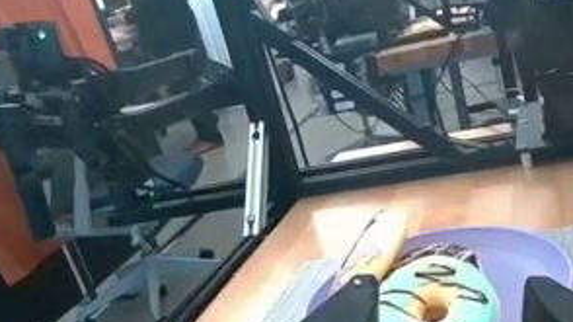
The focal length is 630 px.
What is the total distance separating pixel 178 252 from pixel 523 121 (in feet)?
7.274

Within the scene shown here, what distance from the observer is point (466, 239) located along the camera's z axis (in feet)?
1.709

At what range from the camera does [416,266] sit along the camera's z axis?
0.422 meters

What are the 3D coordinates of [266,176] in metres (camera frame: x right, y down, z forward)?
(-0.022, 0.020, 0.785)

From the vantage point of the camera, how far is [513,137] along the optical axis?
2.463 feet

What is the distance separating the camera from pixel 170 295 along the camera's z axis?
8.109 ft

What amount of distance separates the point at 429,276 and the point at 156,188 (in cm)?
59.3

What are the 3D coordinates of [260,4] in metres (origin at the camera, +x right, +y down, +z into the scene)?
(-0.027, -0.179, 0.763)

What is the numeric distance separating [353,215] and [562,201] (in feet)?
0.768

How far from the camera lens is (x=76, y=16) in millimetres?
3058

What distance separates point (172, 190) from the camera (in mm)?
941

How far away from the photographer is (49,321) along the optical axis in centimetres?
255.6

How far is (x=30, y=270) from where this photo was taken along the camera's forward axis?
252.4 cm

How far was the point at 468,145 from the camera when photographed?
75.5cm

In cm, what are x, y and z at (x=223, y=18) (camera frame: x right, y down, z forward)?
(-6.9, -16.3, 76.9)
